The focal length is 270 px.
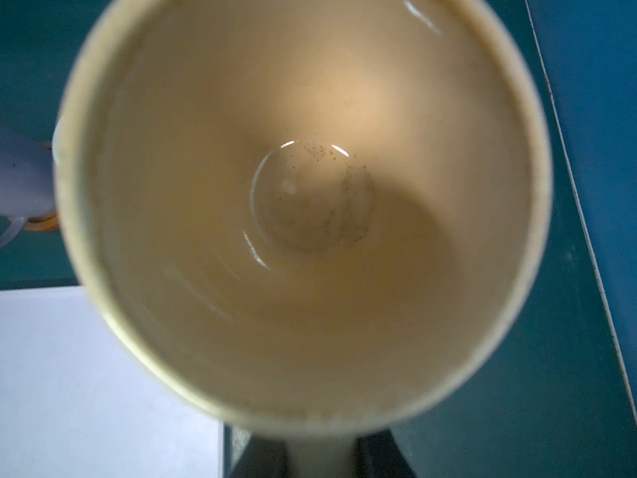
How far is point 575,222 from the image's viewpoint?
320mm

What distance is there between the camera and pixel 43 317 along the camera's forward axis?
0.31m

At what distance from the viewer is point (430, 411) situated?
0.30 m

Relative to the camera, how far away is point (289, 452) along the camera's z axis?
0.198 ft

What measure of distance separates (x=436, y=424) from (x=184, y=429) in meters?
0.27

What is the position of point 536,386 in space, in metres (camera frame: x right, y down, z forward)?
(0.231, 0.146, 0.300)

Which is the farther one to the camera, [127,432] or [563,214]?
[563,214]

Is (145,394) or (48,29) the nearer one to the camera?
(145,394)

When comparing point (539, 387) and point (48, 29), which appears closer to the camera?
point (539, 387)

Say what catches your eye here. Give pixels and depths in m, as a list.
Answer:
- lavender cup [8,178]: 0.255 m

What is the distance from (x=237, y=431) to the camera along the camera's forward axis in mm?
293

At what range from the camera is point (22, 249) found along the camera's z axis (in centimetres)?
31.9

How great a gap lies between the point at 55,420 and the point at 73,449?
3.5 centimetres

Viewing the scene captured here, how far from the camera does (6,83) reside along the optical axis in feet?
1.14

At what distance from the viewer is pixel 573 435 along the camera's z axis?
295 mm

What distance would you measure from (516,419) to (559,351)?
83mm

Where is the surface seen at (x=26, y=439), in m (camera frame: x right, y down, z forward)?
(-0.313, 0.200, 0.293)

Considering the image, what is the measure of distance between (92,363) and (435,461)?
38.1cm
